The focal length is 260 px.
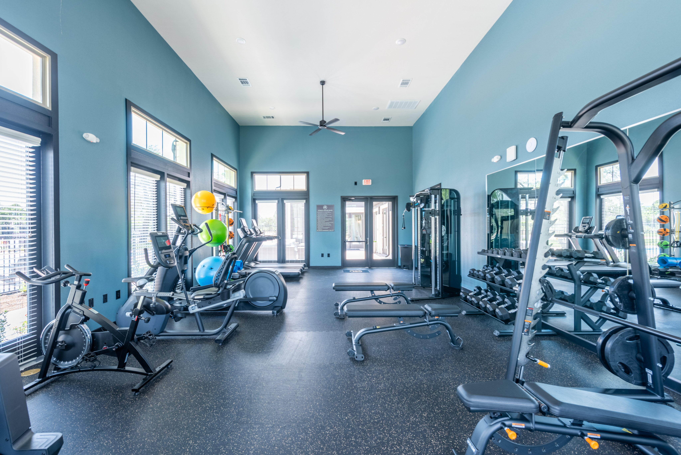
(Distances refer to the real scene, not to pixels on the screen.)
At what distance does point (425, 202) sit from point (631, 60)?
3098mm

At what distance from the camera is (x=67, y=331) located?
207 centimetres

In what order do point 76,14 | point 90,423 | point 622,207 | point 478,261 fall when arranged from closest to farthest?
point 90,423
point 622,207
point 76,14
point 478,261

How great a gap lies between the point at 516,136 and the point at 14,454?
193 inches

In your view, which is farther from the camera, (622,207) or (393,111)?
(393,111)

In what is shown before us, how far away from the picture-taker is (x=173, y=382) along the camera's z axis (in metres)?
2.08

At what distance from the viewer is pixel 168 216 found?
4289 millimetres

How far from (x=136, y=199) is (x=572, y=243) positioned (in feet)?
17.5

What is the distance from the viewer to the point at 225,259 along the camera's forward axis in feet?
10.5

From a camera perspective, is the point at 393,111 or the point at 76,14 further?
the point at 393,111

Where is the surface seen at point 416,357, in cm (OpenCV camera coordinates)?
(71, 122, 247)

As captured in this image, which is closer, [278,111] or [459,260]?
[459,260]

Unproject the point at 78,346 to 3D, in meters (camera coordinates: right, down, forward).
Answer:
(-2.07, 0.94, 2.06)

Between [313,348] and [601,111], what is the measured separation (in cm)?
351

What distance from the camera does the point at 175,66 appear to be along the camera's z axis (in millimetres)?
4426

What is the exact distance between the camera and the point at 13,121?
7.06 ft

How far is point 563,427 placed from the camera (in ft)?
3.96

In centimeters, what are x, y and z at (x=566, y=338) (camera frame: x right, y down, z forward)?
(240, 118, 279)

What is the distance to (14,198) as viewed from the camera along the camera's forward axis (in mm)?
2264

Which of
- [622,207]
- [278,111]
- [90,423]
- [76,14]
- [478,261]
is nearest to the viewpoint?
[90,423]

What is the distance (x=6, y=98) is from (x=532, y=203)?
524 cm

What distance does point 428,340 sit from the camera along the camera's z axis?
2.83 m

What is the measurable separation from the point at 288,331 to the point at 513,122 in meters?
3.97
